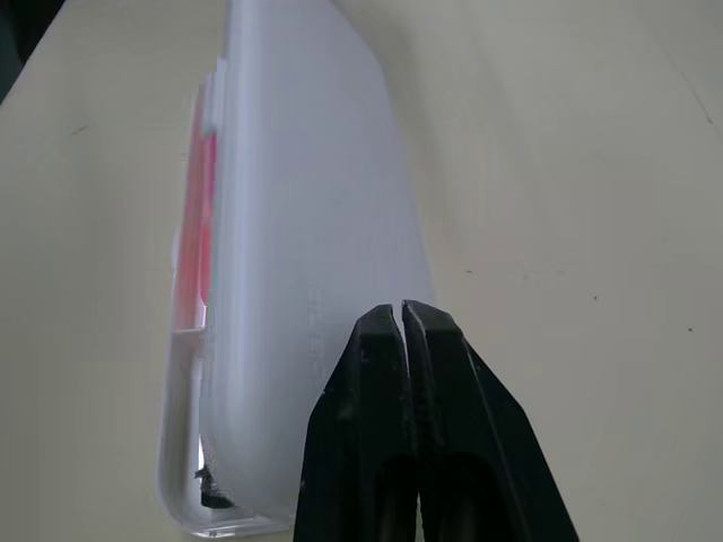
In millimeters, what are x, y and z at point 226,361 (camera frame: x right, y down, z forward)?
(-25, 17, 84)

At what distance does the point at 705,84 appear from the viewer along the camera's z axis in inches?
10.57

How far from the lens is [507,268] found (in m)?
0.19

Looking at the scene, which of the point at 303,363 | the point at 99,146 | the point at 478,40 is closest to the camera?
the point at 303,363

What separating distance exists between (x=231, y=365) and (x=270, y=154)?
57 millimetres

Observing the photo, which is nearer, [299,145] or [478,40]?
[299,145]

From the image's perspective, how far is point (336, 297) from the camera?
0.11 metres

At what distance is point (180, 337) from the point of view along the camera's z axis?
154mm

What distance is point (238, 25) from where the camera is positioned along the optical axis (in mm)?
131

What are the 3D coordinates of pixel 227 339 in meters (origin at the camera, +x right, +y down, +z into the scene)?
(-0.025, 0.013, 0.087)

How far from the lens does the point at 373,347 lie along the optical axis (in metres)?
0.07

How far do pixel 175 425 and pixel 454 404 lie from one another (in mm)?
113

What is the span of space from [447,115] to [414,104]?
19mm

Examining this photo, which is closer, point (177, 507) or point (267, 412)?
point (267, 412)

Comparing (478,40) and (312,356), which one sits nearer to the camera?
(312,356)

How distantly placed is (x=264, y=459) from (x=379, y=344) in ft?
0.10

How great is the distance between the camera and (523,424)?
6.3 cm

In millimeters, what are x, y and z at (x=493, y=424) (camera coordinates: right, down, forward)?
(19, 21, 61)

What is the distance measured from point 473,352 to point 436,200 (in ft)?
0.46

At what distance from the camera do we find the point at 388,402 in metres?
0.06

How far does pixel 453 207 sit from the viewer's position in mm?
202

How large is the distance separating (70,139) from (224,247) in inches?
6.60

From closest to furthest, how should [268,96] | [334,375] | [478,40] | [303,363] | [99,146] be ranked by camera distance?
[334,375] → [303,363] → [268,96] → [99,146] → [478,40]
